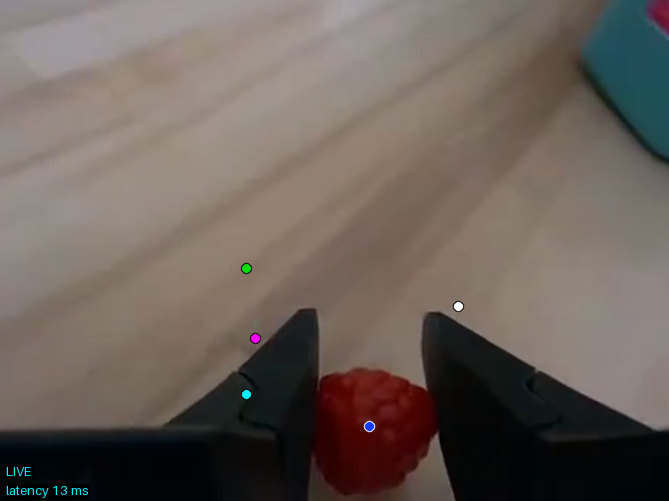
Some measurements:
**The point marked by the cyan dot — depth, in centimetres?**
6.7 centimeters

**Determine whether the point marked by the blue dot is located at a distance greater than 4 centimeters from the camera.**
yes

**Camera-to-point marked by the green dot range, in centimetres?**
12.2 centimeters

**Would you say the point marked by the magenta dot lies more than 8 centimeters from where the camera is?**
yes

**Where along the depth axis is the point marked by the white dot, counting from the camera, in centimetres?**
13.6 centimeters

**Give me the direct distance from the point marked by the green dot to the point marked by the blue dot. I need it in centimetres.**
5.4 centimeters

